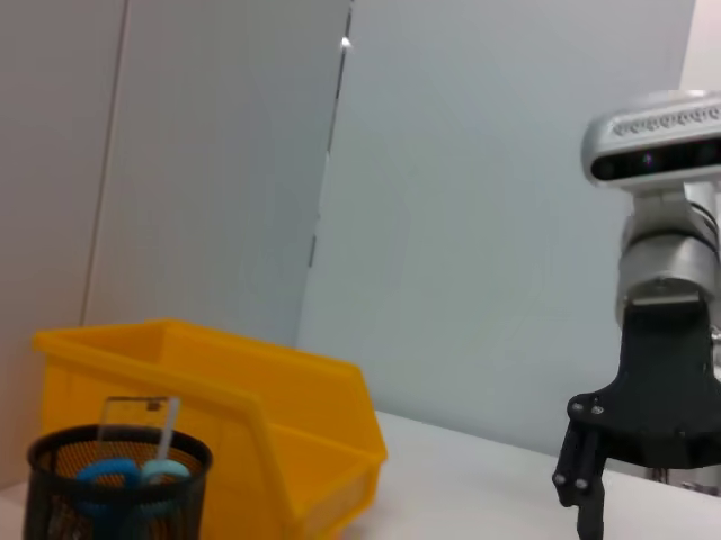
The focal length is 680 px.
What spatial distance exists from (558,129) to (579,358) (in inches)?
10.37

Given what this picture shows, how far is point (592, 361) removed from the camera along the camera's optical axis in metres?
0.779

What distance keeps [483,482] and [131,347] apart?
1.156 ft

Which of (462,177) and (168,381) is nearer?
(168,381)

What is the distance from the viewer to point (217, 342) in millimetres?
562

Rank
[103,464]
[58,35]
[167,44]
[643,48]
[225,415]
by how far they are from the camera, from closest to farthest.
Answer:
[103,464] < [225,415] < [58,35] < [167,44] < [643,48]

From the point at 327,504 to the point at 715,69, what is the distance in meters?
2.423

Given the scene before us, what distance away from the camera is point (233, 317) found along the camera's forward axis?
2.477ft

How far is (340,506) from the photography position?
1.481ft

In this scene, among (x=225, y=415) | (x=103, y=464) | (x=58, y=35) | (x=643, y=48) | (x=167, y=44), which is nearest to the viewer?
(x=103, y=464)

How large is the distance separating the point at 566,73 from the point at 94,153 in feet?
1.750

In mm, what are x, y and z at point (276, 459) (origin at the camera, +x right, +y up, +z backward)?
(-44, -106, -392)

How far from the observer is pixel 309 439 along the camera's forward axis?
0.520 meters

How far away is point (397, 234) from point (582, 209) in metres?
0.223

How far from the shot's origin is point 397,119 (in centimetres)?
86.4

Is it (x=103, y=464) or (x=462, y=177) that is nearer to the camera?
(x=103, y=464)

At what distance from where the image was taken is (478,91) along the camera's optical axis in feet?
2.715

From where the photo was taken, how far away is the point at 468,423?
2.727ft

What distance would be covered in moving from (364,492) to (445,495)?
15.4cm

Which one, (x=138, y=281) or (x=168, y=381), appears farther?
(x=138, y=281)

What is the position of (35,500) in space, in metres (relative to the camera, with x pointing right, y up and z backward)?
(-0.139, -0.099, -0.303)

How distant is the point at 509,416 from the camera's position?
81.3cm

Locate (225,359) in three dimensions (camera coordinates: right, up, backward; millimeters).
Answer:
(-103, -70, -556)
